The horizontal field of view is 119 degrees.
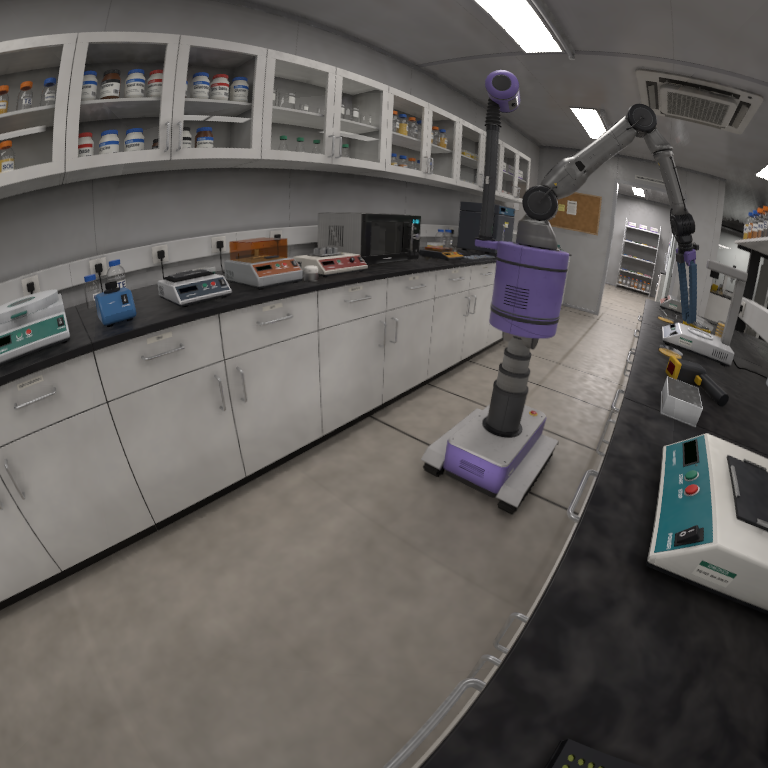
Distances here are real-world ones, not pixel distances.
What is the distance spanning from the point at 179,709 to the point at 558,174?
217.9 centimetres

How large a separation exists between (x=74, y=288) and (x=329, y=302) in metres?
1.225

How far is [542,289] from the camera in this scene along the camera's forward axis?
1.250 meters

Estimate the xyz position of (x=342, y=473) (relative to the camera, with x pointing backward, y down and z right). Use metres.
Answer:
(-1.706, 0.422, -0.196)

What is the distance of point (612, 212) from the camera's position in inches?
166.83

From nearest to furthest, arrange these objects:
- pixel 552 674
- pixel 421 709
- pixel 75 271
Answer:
1. pixel 552 674
2. pixel 421 709
3. pixel 75 271

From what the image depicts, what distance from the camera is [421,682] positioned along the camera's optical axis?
0.834 metres

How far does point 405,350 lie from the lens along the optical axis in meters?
2.115

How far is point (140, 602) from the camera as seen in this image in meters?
0.949

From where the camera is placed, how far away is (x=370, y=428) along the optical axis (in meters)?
2.063

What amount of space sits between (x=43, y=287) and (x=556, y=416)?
114.91 inches

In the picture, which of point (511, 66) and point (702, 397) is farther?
point (511, 66)

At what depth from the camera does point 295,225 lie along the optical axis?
210.0 cm

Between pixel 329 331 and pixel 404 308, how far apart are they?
0.541m

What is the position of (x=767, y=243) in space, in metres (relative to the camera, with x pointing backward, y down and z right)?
(-0.904, -0.615, 1.680)

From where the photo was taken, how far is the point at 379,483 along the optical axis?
5.431 feet

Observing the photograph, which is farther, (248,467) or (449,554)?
(248,467)

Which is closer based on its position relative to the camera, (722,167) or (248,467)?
(248,467)

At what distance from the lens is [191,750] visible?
54.4 centimetres

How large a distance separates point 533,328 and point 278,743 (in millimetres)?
1604

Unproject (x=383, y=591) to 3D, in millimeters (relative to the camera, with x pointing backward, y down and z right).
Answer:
(-1139, 715, -2)

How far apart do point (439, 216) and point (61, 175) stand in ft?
9.904

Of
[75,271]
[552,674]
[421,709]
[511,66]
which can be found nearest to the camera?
[552,674]
